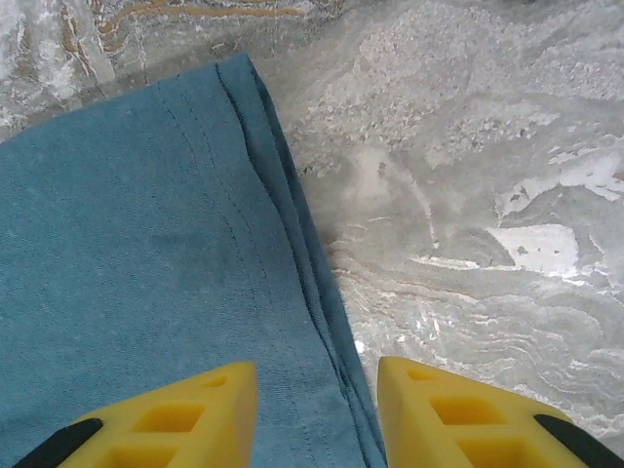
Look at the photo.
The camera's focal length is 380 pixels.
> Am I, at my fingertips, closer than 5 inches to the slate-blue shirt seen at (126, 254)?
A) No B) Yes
B
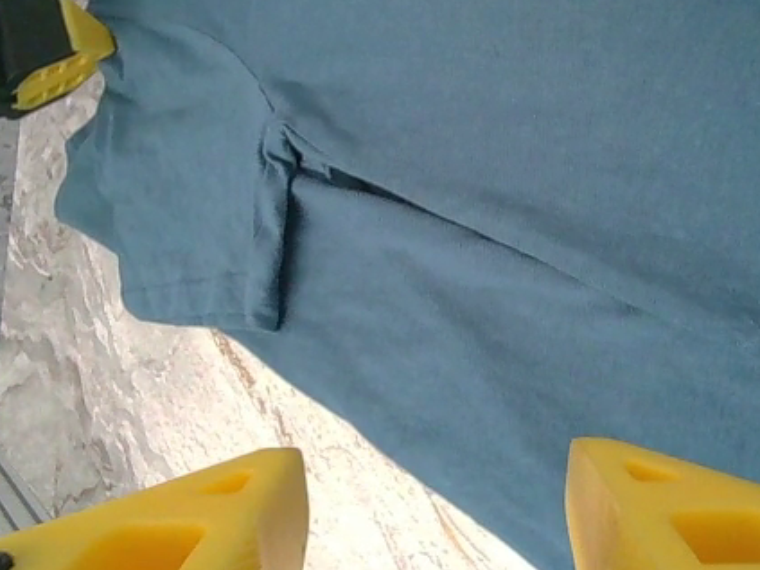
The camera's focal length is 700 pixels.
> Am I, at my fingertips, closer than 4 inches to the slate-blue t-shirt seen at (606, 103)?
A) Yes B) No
B
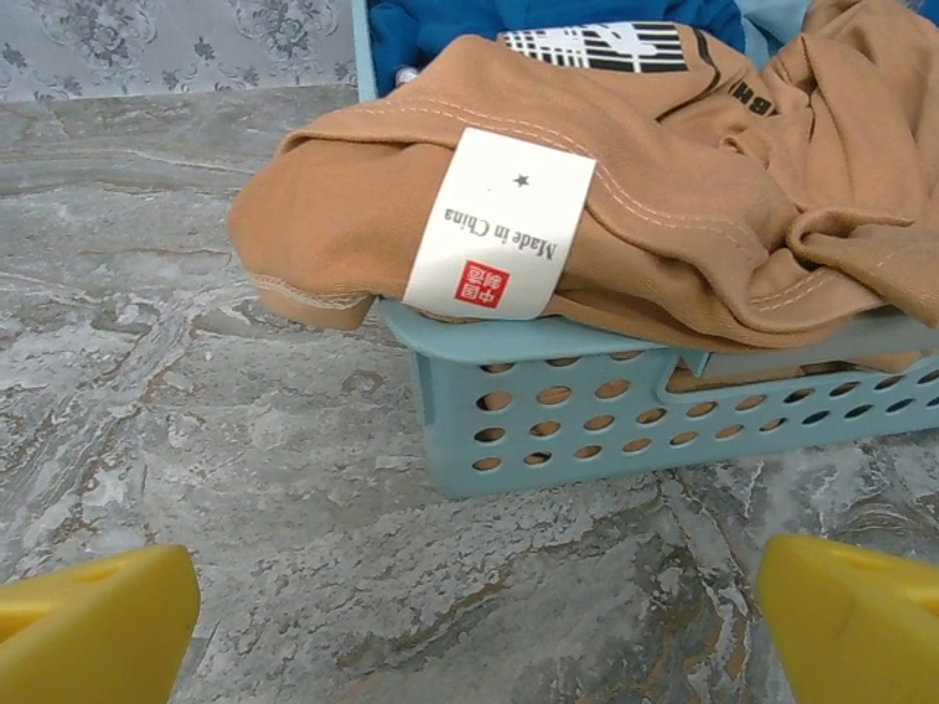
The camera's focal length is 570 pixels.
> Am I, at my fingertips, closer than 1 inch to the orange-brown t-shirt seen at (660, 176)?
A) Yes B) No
B
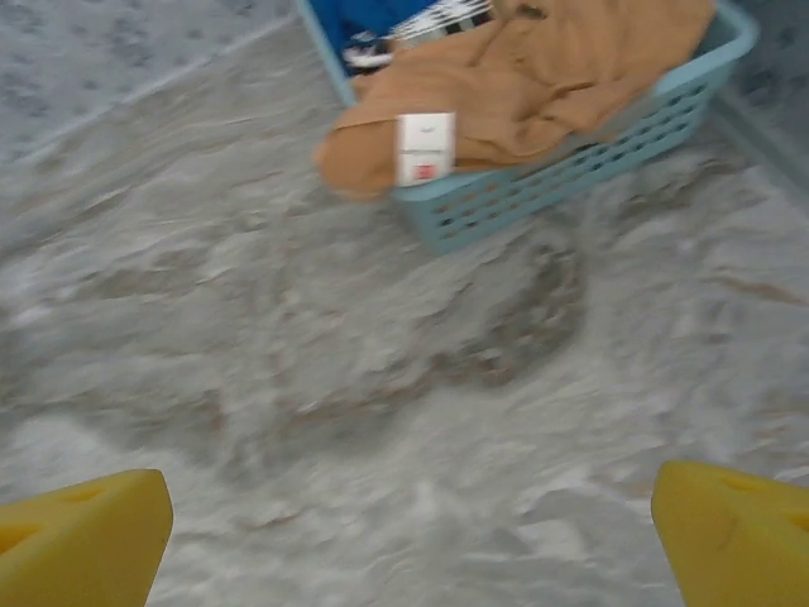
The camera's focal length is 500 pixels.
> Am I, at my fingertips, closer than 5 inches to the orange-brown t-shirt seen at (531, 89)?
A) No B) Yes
A
